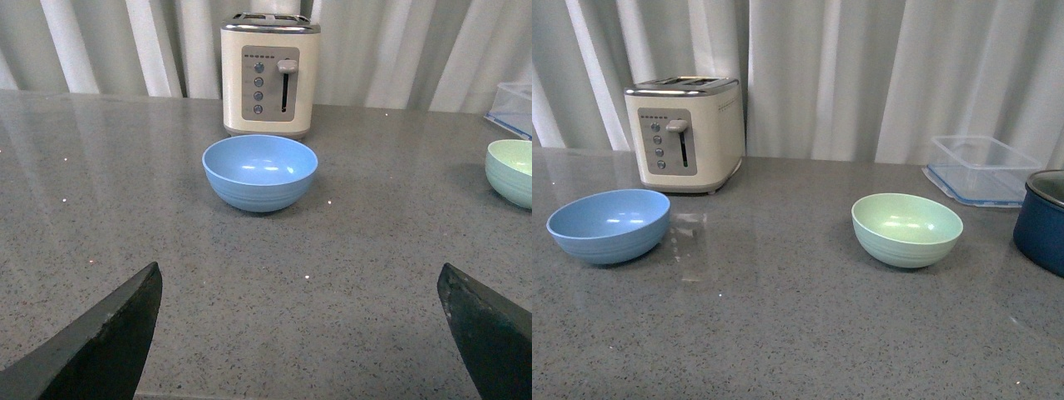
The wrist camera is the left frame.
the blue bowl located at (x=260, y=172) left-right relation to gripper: left
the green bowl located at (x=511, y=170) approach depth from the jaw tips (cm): 28.6
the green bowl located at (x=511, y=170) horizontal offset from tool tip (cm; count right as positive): 28.9
